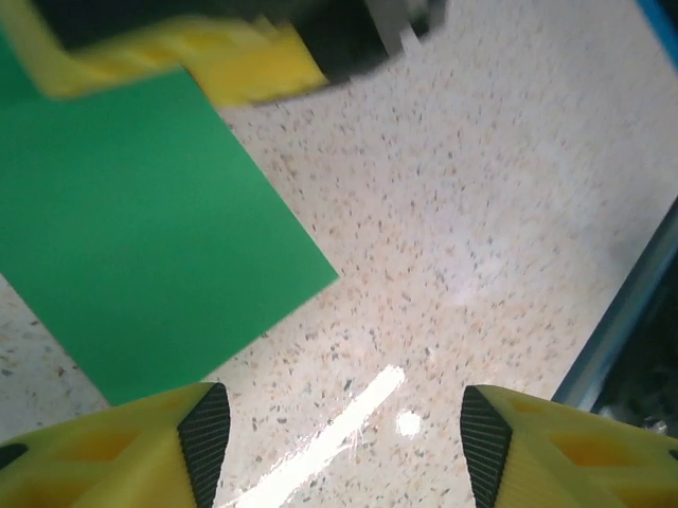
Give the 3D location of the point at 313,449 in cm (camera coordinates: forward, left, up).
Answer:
(17.7, 1.1, -8.5)

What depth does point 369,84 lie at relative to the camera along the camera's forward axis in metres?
0.234

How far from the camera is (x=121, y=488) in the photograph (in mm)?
54

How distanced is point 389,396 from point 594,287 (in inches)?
7.26

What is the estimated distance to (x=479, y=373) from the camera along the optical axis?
22.6 cm

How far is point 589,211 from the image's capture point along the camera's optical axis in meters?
0.303

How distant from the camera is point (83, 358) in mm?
147

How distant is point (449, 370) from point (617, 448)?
156 millimetres

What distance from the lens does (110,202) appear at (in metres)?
0.161

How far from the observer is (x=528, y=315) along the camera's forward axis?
25.2 cm

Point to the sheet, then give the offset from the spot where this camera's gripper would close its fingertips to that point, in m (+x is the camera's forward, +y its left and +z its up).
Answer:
(138,243), offset (0.069, 0.080, 0.038)

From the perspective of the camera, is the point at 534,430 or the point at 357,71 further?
the point at 357,71

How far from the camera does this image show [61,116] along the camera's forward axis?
0.524 ft

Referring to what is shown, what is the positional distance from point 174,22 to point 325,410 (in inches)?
6.29

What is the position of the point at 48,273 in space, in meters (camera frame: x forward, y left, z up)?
(0.147, 0.105, -0.007)

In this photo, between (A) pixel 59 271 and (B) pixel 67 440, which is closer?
(B) pixel 67 440

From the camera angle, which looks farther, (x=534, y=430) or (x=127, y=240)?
(x=127, y=240)

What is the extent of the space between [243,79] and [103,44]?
6.8cm
